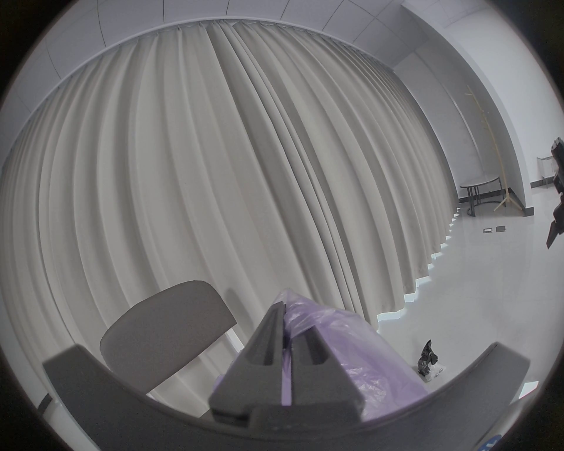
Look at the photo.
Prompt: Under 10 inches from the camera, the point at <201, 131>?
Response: no

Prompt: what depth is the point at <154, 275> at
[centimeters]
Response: ~44.8 centimeters

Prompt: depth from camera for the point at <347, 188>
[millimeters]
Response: ~757 millimeters

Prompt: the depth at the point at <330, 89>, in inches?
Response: ~32.0 inches

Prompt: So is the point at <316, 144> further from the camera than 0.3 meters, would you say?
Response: yes

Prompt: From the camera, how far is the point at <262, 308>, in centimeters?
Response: ~53.0 centimeters

